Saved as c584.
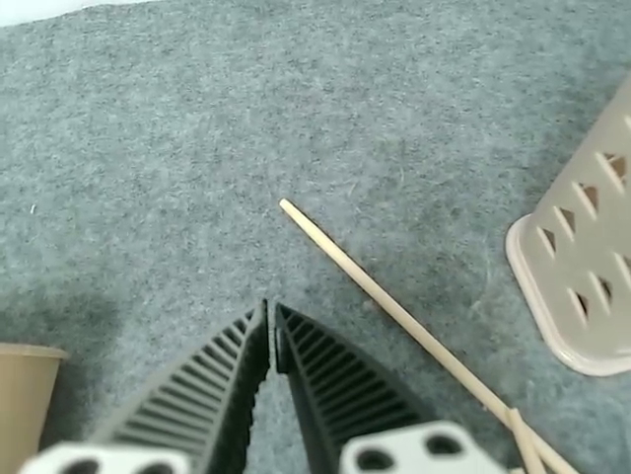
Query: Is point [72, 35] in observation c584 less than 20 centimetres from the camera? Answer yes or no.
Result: No.
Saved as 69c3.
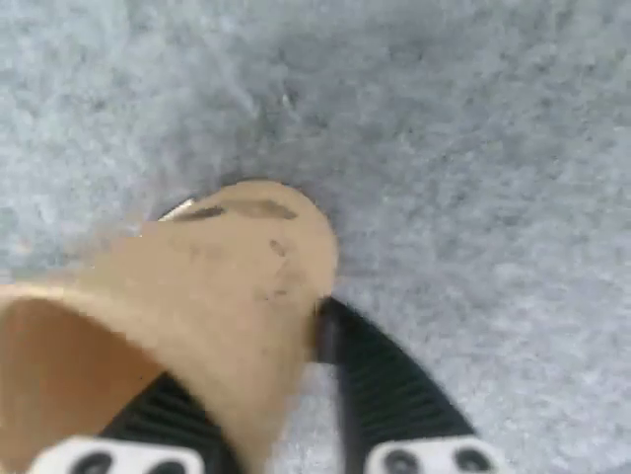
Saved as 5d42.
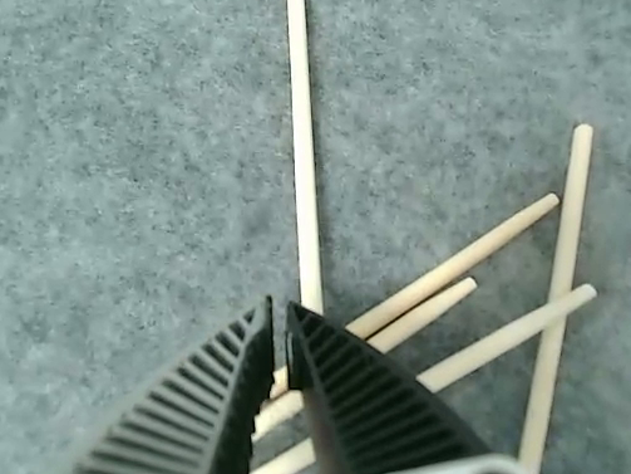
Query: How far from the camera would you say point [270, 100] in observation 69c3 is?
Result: 13.8 centimetres.
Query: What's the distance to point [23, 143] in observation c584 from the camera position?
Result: 21.7 centimetres.
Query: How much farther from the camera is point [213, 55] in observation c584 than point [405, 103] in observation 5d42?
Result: 4.5 centimetres.
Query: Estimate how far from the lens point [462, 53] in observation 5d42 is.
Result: 18.6 centimetres.
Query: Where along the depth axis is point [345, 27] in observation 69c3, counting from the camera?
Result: 12.7 centimetres.
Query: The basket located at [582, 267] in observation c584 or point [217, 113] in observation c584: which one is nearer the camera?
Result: The basket located at [582, 267] in observation c584.
